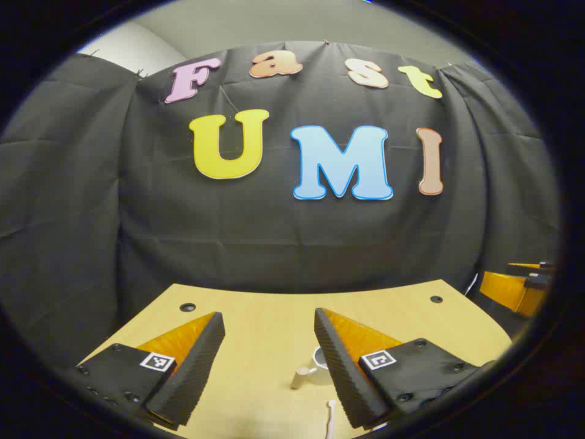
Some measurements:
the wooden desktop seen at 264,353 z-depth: 41 cm
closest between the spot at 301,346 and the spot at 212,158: the spot at 301,346
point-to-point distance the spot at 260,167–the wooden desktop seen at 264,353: 76 cm
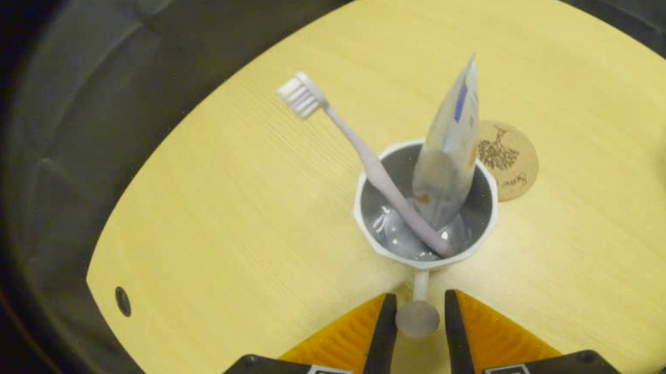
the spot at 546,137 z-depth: 23 cm
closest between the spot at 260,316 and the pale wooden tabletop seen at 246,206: the spot at 260,316
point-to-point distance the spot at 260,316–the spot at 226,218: 14 cm
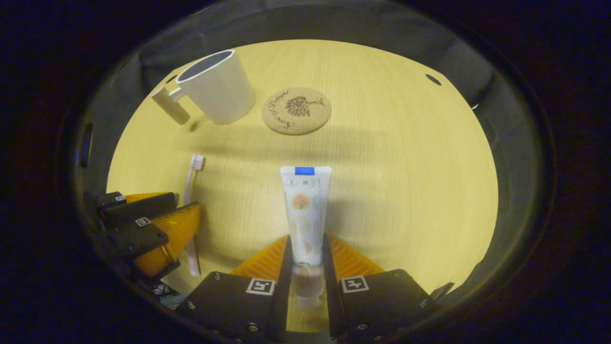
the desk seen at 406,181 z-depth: 16 cm
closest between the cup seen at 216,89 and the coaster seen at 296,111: the cup
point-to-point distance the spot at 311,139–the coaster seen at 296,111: 5 cm
